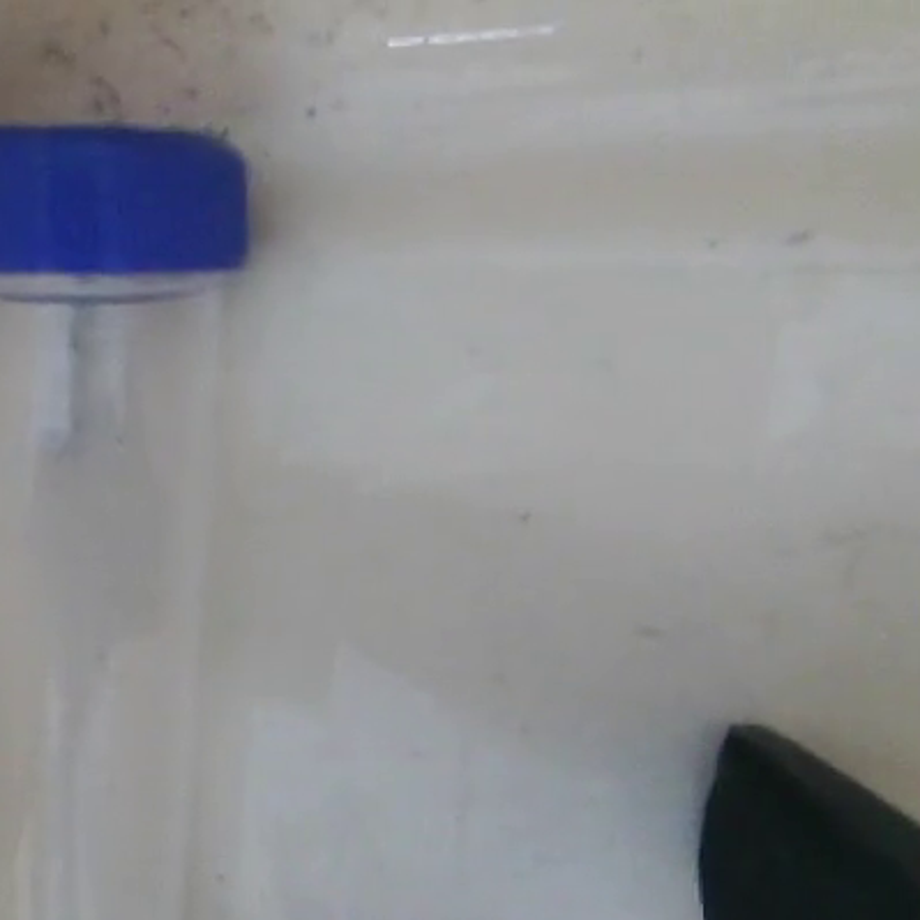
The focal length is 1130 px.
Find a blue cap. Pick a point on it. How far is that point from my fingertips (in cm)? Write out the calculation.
Where the fingertips would meet: pixel (314, 808), depth ≈ 12.0 cm
Blue cap: pixel (95, 201), depth ≈ 9.5 cm
Forward = object depth - fingertip depth = 9.5 - 12.0 = -2.5 cm
Right of the fingertips ≈ -1.8 cm
Down from the fingertips ≈ -5.7 cm
Straight-line distance = sqrt(forward^2 + right^2 + down^2) = sqrt((-2.5)^2 + (-1.8)^2 + (-5.7)^2) = 6.5 cm
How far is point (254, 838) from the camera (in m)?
0.133
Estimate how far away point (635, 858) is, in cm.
12.2
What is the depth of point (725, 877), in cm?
11.8
